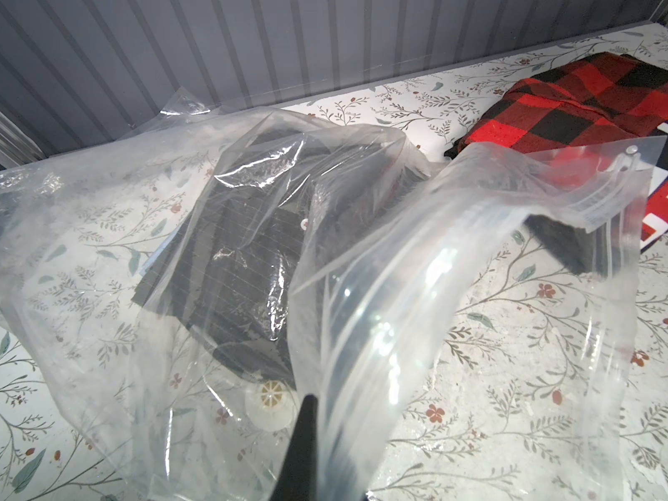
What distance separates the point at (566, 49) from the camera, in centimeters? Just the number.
49.7
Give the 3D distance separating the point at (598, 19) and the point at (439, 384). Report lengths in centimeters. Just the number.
66.9
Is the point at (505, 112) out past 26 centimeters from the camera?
yes
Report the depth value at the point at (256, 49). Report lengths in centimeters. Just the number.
44.1
